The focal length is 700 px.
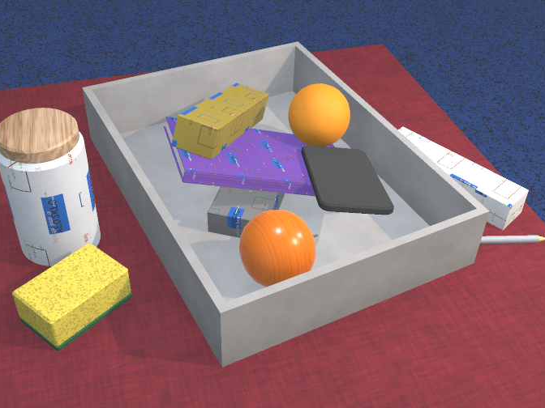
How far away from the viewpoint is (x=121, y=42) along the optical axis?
8.517 ft

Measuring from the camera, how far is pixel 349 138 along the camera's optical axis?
0.900m

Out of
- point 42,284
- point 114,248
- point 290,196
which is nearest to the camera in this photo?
point 42,284

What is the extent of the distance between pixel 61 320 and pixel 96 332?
0.149 feet

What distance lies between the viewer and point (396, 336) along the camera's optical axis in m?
0.673

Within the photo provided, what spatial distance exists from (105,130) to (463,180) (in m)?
0.417

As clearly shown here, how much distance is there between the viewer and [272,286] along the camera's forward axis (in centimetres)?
61.7

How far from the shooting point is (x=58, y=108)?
3.146 ft

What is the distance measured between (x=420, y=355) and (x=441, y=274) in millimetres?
111

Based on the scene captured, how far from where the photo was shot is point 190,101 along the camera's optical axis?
3.066ft

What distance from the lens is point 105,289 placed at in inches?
26.10

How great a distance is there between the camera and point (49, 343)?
2.149 feet

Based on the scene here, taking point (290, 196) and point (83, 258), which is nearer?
point (83, 258)

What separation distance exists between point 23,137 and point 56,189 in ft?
0.184

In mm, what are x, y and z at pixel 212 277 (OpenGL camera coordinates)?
(-62, -75, -723)

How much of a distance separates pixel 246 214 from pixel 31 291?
0.748ft

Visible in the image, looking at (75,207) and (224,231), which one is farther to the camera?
(224,231)

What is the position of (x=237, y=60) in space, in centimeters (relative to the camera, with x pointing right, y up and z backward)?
(-4.7, 19.1, -93.0)

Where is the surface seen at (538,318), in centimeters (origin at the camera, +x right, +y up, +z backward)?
(26.9, -11.6, -69.5)

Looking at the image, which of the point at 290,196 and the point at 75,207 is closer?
the point at 75,207

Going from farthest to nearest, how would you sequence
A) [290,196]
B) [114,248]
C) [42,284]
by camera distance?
[290,196], [114,248], [42,284]

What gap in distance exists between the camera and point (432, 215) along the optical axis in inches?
30.77

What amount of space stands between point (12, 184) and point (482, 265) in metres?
0.485
